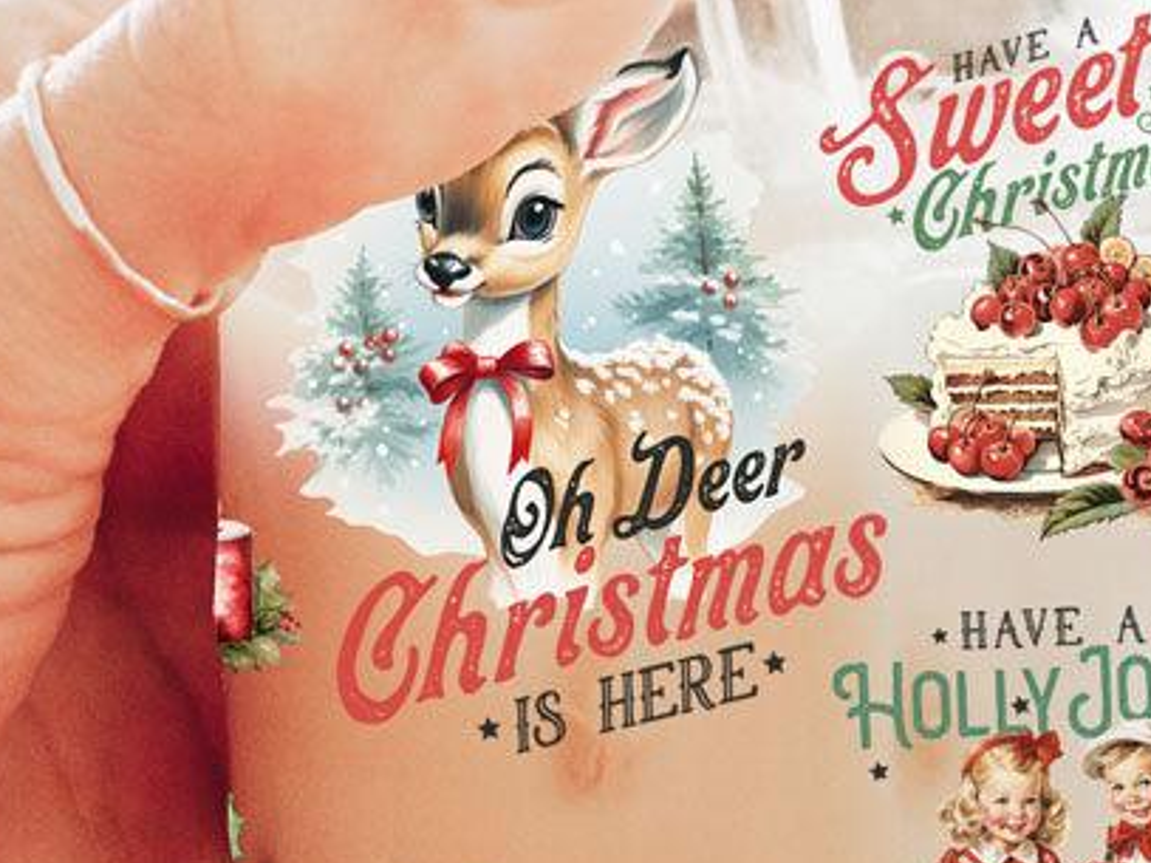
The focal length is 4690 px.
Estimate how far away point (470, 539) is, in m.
0.339
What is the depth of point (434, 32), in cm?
33.6
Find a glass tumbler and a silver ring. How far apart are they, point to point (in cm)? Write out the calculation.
Glass tumbler: at (764, 728), depth ~ 34.1 cm
Silver ring: at (89, 224), depth ~ 36.0 cm
Offset across the image ~ 6.4 cm
Depth offset = 36.0 - 34.1 = 1.9 cm
Straight-line distance = sqrt(offset across the image**2 + depth offset**2) = sqrt(6.4**2 + 1.9**2) = 6.7 cm
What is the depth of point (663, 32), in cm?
34.4
